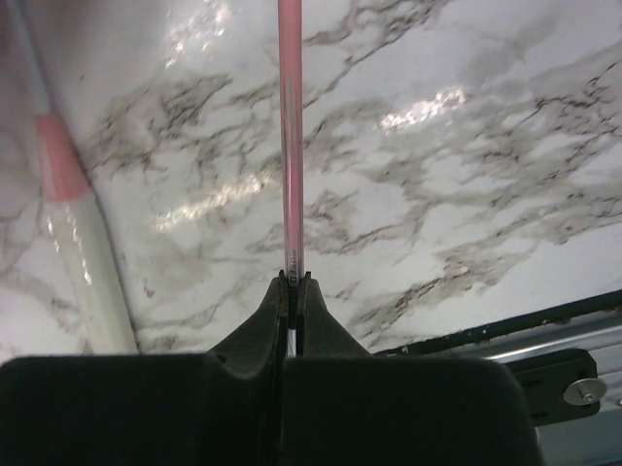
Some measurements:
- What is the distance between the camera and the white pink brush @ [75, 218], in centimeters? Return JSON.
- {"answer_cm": 20.8}
